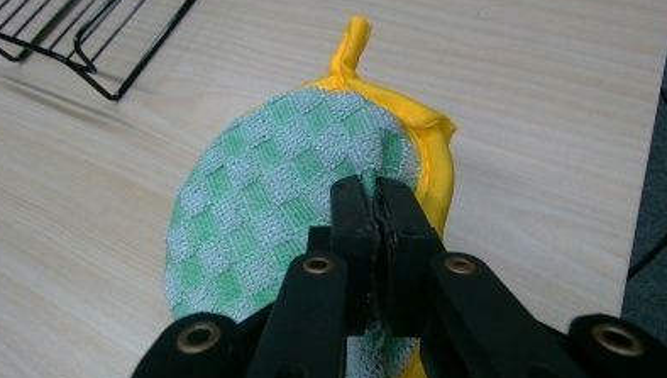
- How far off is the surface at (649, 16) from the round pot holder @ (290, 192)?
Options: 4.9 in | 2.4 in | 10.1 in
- 10.1 in
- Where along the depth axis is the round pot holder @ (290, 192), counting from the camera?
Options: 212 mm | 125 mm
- 125 mm
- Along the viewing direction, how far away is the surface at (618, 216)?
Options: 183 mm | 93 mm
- 183 mm
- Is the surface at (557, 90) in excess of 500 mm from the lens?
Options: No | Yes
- No
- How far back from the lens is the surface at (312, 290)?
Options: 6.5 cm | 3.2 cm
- 6.5 cm
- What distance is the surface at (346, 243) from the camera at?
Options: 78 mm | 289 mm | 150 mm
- 78 mm
